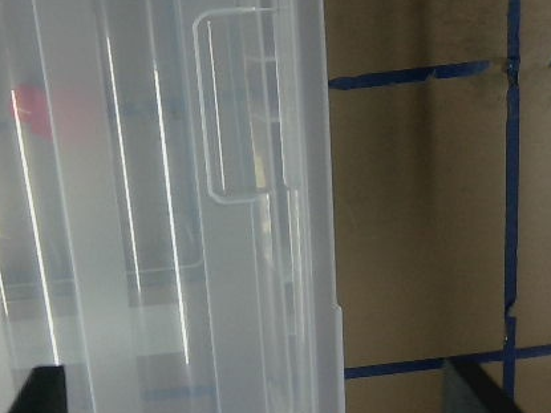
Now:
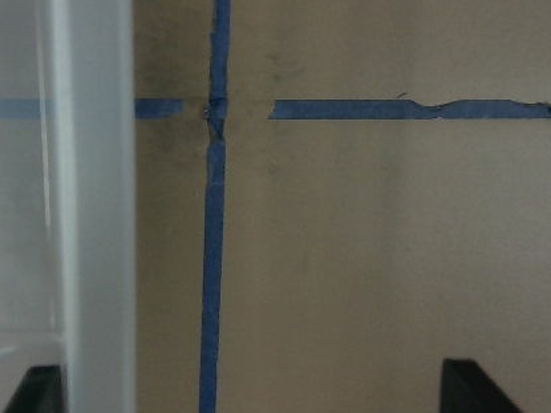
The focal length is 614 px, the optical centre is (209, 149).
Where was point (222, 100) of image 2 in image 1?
[516, 57]
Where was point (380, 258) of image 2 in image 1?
out of view
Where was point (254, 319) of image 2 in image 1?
[542, 213]
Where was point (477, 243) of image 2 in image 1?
out of view
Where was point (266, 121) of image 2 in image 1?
[546, 69]
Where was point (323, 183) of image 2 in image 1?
out of view
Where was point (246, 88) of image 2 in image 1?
[532, 47]
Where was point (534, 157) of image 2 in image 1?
out of view
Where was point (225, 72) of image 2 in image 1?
[517, 38]
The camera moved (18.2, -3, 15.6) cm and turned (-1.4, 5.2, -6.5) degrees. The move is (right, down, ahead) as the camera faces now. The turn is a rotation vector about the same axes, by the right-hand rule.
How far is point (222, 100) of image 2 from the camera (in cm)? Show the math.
In image 1: (516, 57)
Lens distortion: small
With the camera's turn undone = (516, 57) rotated by (1.4, -5.2, 6.5) degrees = (459, 77)
Shift in x = 459 - 222 = 237 px
Pixels from centre = 459 - 209 = 250 px
Depth = (focal length * move right - pixels from centre * move ahead) / shift = (614 * 18.2 - 250 * 15.6) / 237 = (11174.8 - 3900) / 237 = 7274.8 / 237 = 30.7 cm
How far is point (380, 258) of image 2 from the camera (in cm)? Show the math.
In image 1: out of view, so can't triangulate
Depth by eye ~ 33.7 cm
